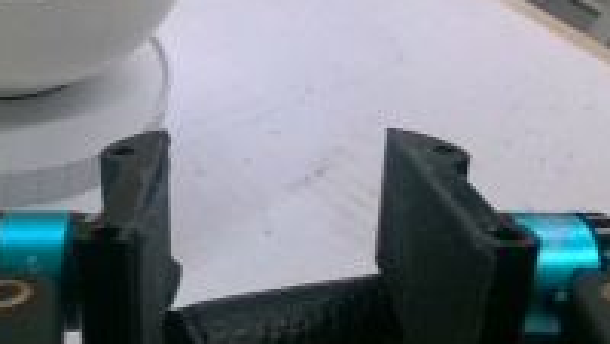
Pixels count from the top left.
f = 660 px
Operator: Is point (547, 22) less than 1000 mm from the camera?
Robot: Yep.
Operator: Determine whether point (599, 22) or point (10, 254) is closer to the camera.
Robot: Point (10, 254).
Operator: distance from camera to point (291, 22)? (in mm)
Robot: 405 mm.
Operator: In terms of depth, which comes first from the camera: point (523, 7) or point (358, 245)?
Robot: Point (358, 245).
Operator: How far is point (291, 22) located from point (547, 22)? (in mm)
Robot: 352 mm.
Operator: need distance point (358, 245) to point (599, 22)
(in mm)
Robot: 3293 mm.
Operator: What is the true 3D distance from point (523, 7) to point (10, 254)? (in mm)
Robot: 649 mm.
